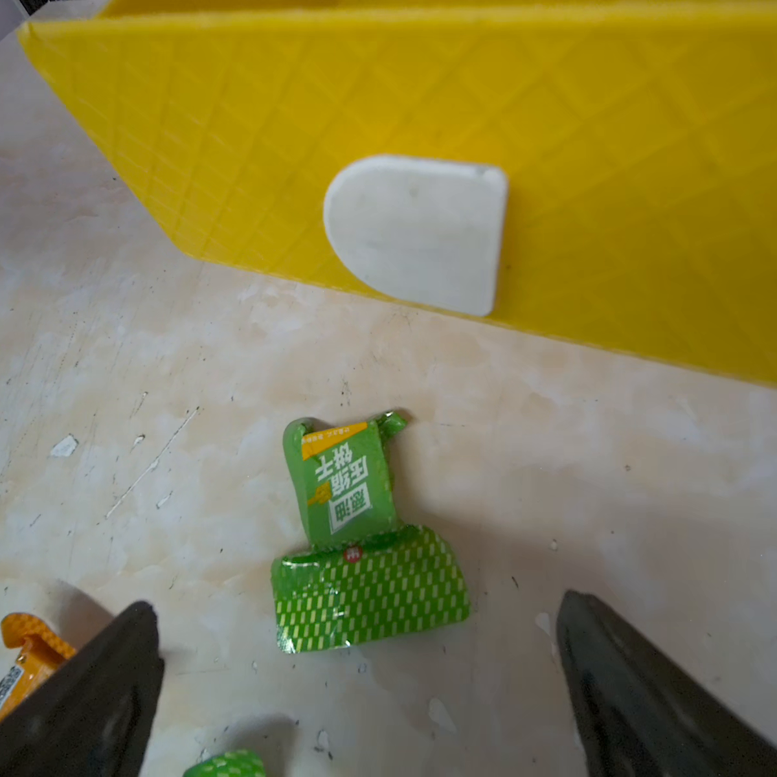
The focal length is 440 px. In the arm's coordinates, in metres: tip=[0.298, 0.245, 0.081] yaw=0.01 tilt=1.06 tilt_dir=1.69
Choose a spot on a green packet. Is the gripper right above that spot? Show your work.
Green packet: at (355, 539)
Where the gripper would land: (402, 644)
Error right in the picture ≈ -0.013 m
Error up in the picture ≈ 0.029 m
Picture right, in the arm's axes = (cos(yaw), sin(yaw)) = (cos(0.01), sin(0.01)) = (1.000, 0.010)
Picture up, in the arm's axes = (-sin(yaw), cos(yaw)) = (-0.010, 1.000)
Move = error right × picture right + error up × picture up = -0.013 × (1.000, 0.010) + 0.029 × (-0.010, 1.000) = (-0.013, 0.029) m
Goal = tip + move = (0.298, 0.245) + (-0.013, 0.029) = (0.285, 0.274) m
Length of the move = √((-0.013)² + 0.029²) = 0.032 m
Lined up (within 0.02 m)? 0.032 ≥ 0.02, so no
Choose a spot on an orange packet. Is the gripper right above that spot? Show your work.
Orange packet: at (28, 655)
Where the gripper would land: (402, 644)
Error right in the picture ≈ -0.130 m
Error up in the picture ≈ -0.004 m
Picture right, in the arm's axes = (cos(yaw), sin(yaw)) = (cos(0.01), sin(0.01)) = (1.000, 0.010)
Picture up, in the arm's axes = (-sin(yaw), cos(yaw)) = (-0.010, 1.000)
Move = error right × picture right + error up × picture up = -0.130 × (1.000, 0.010) + (-0.004) × (-0.010, 1.000) = (-0.130, -0.005) m
Goal = tip + move = (0.298, 0.245) + (-0.130, -0.005) = (0.168, 0.240) m
Length of the move = √((-0.130)² + (-0.005)²) = 0.130 m
Lined up (within 0.02 m)? 0.130 ≥ 0.02, so no
